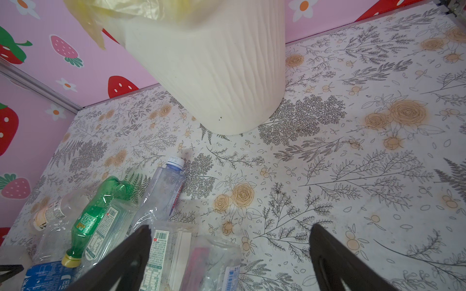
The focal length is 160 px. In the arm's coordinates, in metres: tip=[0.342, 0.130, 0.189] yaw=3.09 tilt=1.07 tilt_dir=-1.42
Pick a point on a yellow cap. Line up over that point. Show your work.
Yellow cap: at (70, 262)
Spot straight below the gripper: (272, 245)
Offset right in the image: about -0.370 m
Offset up in the image: about -0.018 m
Image right, in the arm's axes = (cos(yaw), sin(yaw)) = (cos(3.09), sin(3.09)) = (-0.999, 0.052)
Image up, in the arm's axes = (-sin(yaw), cos(yaw)) = (-0.052, -0.999)
Move = offset right * image right + offset up * image up = -0.370 * (-0.999, 0.052) + (-0.018) * (-0.052, -0.999) = (0.371, -0.001) m
New position = tip + move = (0.342, 0.130) + (0.371, -0.001) = (0.713, 0.129) m
Length of the move = sqrt(0.371^2 + (-0.001)^2) = 0.371 m
Lined up to begin with (within 0.02 m)? 0.371 >= 0.02, so no
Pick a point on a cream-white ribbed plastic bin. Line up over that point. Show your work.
Cream-white ribbed plastic bin: at (216, 61)
Spot straight below the gripper: (272, 245)
Offset right in the image: about -0.015 m
Offset up in the image: about 0.171 m
Image right, in the arm's axes = (cos(yaw), sin(yaw)) = (cos(3.09), sin(3.09)) = (-0.999, 0.052)
Image up, in the arm's axes = (-sin(yaw), cos(yaw)) = (-0.052, -0.999)
Move = offset right * image right + offset up * image up = -0.015 * (-0.999, 0.052) + 0.171 * (-0.052, -0.999) = (0.006, -0.172) m
New position = tip + move = (0.342, 0.130) + (0.006, -0.172) = (0.348, -0.042) m
Length of the move = sqrt(0.006^2 + (-0.172)^2) = 0.172 m
Lined up to begin with (within 0.02 m)? 0.172 >= 0.02, so no
